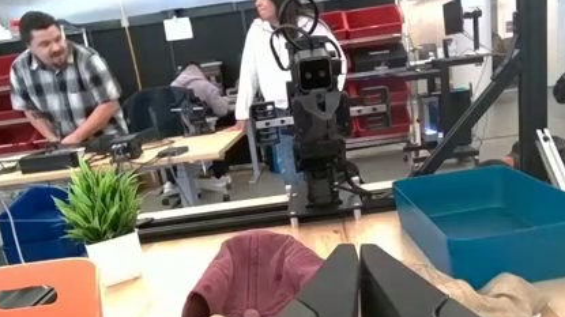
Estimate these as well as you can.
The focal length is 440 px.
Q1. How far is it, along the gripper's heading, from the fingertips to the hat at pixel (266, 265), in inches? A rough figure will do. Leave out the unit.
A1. 14

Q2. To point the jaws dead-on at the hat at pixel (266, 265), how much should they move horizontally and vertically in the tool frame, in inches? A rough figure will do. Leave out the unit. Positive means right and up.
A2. -3, -8

